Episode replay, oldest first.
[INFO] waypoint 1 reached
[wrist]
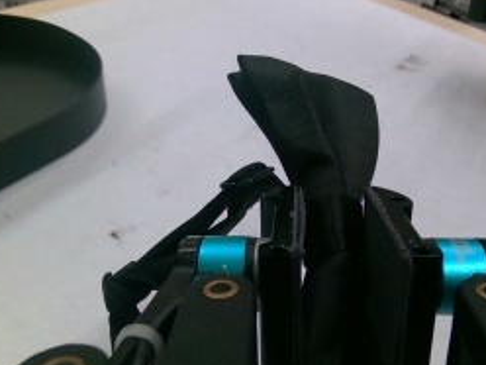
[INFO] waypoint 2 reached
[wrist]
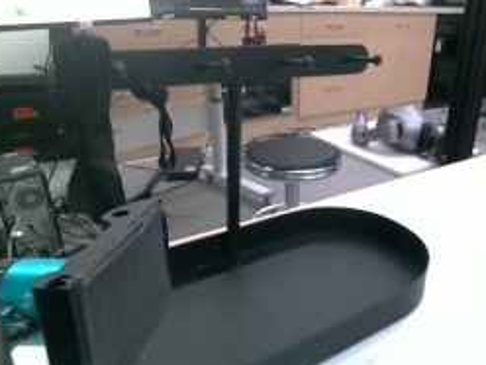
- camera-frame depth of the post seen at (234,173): 35.9 cm.
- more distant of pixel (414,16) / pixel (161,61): Pixel (414,16).
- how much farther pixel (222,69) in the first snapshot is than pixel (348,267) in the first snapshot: 28.0 cm.
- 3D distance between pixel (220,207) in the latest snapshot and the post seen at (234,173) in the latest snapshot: 167.9 cm.
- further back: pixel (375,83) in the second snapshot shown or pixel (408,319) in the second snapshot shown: Pixel (375,83) in the second snapshot shown.
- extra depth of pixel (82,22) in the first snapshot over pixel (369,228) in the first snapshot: 30.9 cm.
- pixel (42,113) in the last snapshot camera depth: 258.8 cm.
